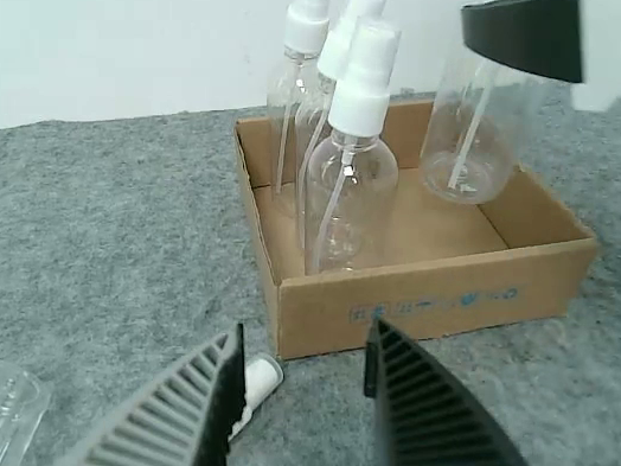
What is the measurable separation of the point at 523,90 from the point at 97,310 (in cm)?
24.1

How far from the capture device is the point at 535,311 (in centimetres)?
27.8

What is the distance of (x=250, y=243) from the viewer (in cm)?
34.1

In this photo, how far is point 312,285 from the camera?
0.23 metres

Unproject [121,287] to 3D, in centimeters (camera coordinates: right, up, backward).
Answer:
(-11.0, -3.2, -31.0)

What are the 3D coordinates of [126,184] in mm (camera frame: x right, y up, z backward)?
(-135, 35, -390)

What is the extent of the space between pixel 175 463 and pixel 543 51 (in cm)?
13.9

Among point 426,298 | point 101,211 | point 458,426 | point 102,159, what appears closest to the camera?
point 458,426

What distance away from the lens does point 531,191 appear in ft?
1.01

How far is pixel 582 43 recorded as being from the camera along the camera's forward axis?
5.43 inches

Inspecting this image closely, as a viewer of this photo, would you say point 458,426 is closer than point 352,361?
Yes

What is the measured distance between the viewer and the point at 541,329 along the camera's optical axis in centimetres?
28.4

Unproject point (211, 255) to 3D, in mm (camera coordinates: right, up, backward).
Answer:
(-62, -14, -331)

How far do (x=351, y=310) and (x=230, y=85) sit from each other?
0.28 m

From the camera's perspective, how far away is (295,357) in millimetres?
267

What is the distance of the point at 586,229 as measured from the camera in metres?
0.27

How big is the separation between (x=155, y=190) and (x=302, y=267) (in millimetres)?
134

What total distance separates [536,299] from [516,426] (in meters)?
0.06

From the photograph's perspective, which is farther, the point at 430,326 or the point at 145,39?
the point at 145,39

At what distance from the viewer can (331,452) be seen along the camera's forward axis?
230mm

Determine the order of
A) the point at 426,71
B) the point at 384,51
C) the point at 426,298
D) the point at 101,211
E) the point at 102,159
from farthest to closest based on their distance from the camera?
the point at 426,71 > the point at 102,159 > the point at 101,211 > the point at 426,298 > the point at 384,51

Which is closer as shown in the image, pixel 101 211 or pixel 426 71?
pixel 101 211
